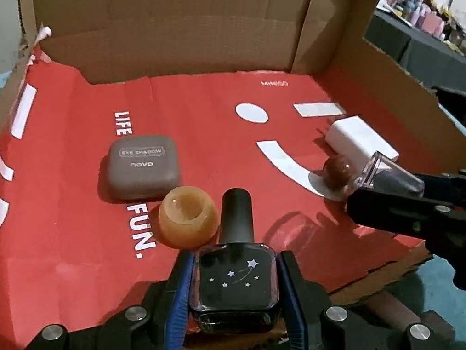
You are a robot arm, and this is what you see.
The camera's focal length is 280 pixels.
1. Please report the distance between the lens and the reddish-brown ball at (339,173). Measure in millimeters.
203 millimeters
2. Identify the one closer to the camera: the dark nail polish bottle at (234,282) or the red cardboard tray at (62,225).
the dark nail polish bottle
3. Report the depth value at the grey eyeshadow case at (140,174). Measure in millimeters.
170 millimeters
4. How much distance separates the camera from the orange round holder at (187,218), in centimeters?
16.0 centimeters
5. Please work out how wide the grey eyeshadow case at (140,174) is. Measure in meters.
0.047 meters
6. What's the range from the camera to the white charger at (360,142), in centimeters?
22.7 centimeters
